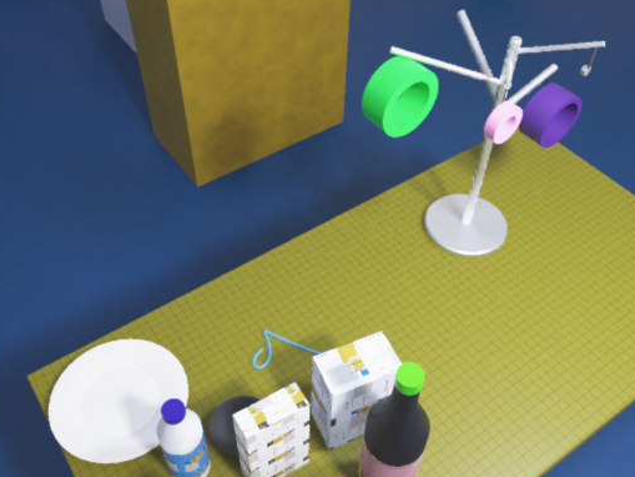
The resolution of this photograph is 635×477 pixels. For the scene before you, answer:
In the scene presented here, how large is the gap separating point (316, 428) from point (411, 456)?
23.7 centimetres

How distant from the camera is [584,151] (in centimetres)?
238.7

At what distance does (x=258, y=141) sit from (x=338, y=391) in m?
1.530

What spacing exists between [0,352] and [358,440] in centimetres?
123.2

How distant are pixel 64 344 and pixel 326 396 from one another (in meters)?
1.179

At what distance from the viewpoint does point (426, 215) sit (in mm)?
1264

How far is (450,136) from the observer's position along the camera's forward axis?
7.970 ft

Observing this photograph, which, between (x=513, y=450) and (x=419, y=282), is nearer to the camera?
(x=513, y=450)

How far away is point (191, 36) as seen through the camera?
1.844 m

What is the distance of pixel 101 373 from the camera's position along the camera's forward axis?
1.035m

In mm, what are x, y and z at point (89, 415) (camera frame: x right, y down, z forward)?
(-342, 264, 988)

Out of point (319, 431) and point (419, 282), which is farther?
point (419, 282)

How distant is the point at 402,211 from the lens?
1.288 metres

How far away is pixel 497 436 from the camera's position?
3.231ft

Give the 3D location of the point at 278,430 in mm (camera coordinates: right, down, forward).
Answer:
(-48, 238, 823)

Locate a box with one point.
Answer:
(273, 436)

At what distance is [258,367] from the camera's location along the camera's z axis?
104.8 centimetres
